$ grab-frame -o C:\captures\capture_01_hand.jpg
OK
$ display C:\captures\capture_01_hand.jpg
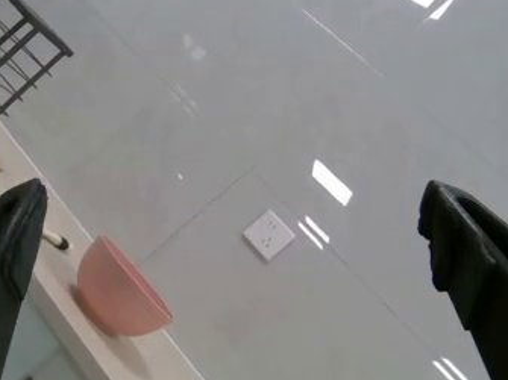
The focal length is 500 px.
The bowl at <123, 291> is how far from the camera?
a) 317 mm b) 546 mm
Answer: b) 546 mm
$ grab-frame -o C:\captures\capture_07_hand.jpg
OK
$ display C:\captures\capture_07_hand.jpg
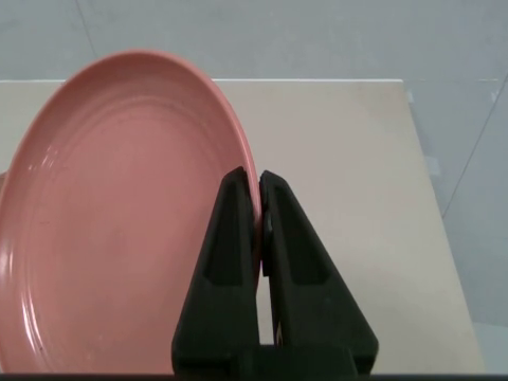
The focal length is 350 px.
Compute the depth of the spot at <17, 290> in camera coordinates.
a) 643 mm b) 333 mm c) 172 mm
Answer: c) 172 mm
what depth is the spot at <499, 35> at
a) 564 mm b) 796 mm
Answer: a) 564 mm
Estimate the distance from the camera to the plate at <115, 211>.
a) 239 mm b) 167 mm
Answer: b) 167 mm
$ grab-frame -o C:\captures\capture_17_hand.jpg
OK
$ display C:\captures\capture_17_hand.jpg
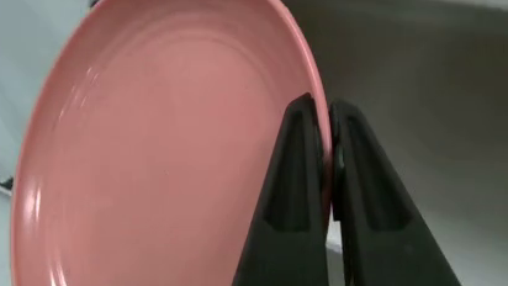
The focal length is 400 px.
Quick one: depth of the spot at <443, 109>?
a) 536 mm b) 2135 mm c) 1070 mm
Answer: a) 536 mm
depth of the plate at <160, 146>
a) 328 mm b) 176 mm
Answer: b) 176 mm
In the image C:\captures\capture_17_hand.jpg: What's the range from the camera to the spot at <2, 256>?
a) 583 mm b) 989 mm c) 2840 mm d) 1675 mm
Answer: b) 989 mm
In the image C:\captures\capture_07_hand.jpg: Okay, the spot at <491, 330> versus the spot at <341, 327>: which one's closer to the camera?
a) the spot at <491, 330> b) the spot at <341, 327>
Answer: b) the spot at <341, 327>
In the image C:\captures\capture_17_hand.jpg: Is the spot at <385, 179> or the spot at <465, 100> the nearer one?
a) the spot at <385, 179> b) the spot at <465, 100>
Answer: a) the spot at <385, 179>
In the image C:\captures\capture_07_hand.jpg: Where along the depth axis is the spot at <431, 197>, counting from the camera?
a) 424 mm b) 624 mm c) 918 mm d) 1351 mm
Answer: a) 424 mm
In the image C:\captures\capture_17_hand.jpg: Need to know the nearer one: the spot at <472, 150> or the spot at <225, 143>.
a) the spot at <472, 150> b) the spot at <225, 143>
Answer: b) the spot at <225, 143>
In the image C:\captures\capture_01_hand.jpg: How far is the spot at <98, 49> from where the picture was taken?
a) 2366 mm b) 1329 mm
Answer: b) 1329 mm
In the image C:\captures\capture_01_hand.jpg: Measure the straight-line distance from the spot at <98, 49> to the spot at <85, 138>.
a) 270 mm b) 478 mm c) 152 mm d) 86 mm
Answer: a) 270 mm
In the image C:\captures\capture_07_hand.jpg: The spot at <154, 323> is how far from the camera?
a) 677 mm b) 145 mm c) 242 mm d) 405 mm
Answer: b) 145 mm
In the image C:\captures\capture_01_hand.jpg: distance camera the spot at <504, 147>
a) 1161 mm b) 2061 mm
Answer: a) 1161 mm
